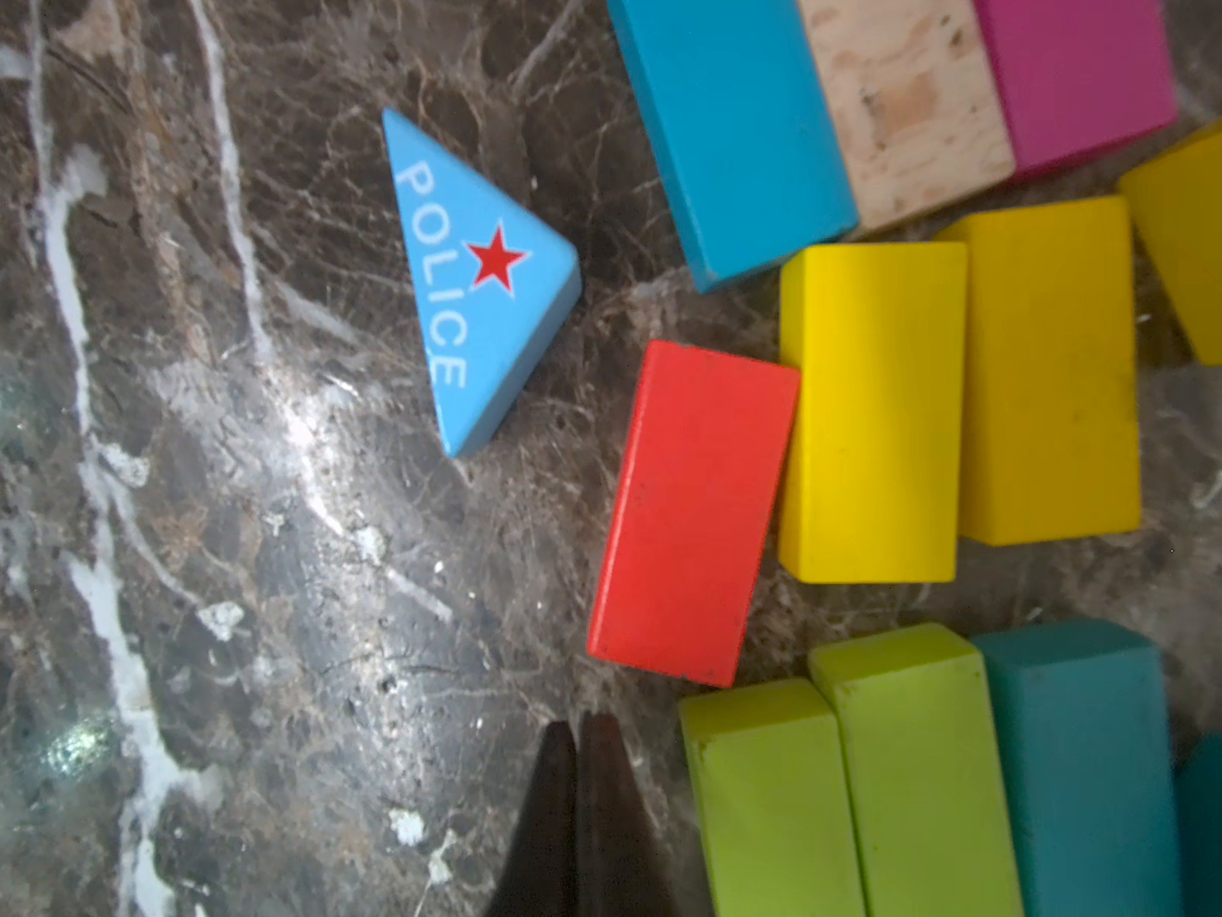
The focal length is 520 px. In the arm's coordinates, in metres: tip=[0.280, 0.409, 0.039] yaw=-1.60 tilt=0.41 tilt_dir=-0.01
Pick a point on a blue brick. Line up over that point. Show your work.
Blue brick: pixel (715, 46)
Going straight down, the gripper lands at: (585, 678)
Error right in the image ≈ 0.023 m
Error up in the image ≈ 0.120 m
Image right, in the arm's axes = (cos(yaw), sin(yaw)) = (cos(-1.60), sin(-1.60)) = (-0.029, -1.000)
Image up, in the arm's axes = (-sin(yaw), cos(yaw)) = (1.000, -0.029)
Move = error right * image right + error up * image up = 0.023 * (-0.029, -1.000) + 0.120 * (1.000, -0.029) = (0.119, -0.026) m
Goal = tip + move = (0.280, 0.409) + (0.119, -0.026) = (0.399, 0.383) m
Length of the move = sqrt(0.119^2 + (-0.026)^2) = 0.122 m
Lined up to begin with (within 0.02 m)? 0.122 >= 0.02, so no
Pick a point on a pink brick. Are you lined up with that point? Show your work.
Pink brick: pixel (1076, 42)
Going straight down, the gripper lands at: (585, 678)
Error right in the image ≈ 0.087 m
Error up in the image ≈ 0.120 m
Image right, in the arm's axes = (cos(yaw), sin(yaw)) = (cos(-1.60), sin(-1.60)) = (-0.029, -1.000)
Image up, in the arm's axes = (-sin(yaw), cos(yaw)) = (1.000, -0.029)
Move = error right * image right + error up * image up = 0.087 * (-0.029, -1.000) + 0.120 * (1.000, -0.029) = (0.117, -0.090) m
Goal = tip + move = (0.280, 0.409) + (0.117, -0.090) = (0.397, 0.319) m
Length of the move = sqrt(0.117^2 + (-0.090)^2) = 0.148 m
Lined up (within 0.02 m)? 0.148 >= 0.02, so no
